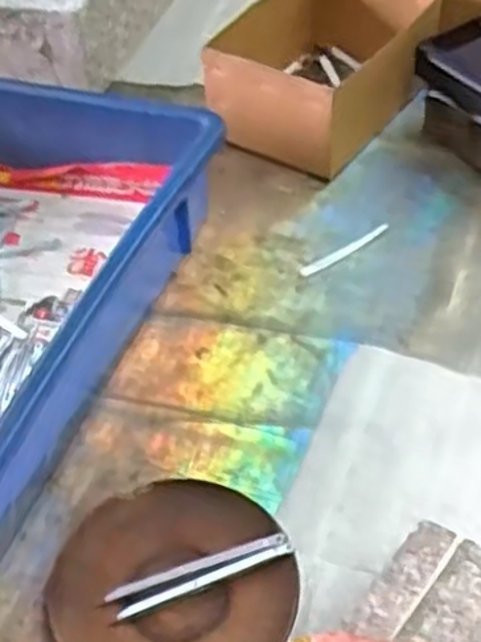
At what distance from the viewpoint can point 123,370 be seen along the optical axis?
516 mm

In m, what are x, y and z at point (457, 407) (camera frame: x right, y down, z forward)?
(0.120, 0.048, 0.478)

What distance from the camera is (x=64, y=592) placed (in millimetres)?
407

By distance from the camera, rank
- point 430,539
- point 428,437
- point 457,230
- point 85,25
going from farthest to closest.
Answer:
point 85,25
point 457,230
point 428,437
point 430,539

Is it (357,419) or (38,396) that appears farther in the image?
(357,419)

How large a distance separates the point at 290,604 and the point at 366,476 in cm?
8.6

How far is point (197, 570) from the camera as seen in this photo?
404 millimetres

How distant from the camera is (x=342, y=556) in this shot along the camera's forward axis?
1.390 ft

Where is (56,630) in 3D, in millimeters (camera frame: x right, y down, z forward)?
(-87, 147, 397)

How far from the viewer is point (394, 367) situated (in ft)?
1.634

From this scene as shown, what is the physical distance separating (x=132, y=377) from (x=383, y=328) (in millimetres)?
155

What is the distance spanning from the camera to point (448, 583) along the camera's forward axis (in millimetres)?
348

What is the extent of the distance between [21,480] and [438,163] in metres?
0.376

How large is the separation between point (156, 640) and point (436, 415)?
0.635 ft

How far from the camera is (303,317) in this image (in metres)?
0.536

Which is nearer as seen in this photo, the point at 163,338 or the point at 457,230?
the point at 163,338

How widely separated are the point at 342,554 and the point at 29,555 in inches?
6.32

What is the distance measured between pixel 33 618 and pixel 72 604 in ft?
0.072

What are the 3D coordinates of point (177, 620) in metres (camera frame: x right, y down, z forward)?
(-0.030, 0.143, 0.401)

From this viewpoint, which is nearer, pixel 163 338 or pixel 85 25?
pixel 163 338

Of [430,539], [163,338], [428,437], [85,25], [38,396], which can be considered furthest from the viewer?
[85,25]

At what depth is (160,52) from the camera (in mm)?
773

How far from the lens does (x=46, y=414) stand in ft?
1.411
